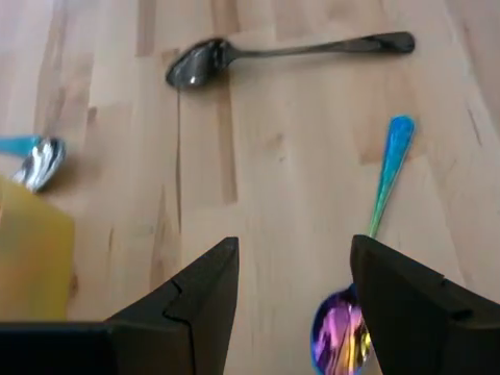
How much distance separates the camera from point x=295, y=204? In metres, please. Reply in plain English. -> From the lens, point x=295, y=204 is about 0.229 m away.
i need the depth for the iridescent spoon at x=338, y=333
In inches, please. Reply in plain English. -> The iridescent spoon at x=338, y=333 lies at roughly 7.1 in from the camera.
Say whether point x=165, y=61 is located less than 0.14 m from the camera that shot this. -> no
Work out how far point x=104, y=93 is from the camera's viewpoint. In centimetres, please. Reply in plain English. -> Relative to the camera, point x=104, y=93 sits at a depth of 30.9 cm.
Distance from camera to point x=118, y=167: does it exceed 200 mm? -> yes
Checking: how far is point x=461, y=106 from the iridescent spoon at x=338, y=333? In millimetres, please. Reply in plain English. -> The iridescent spoon at x=338, y=333 lies at a distance from point x=461, y=106 of about 173 mm.
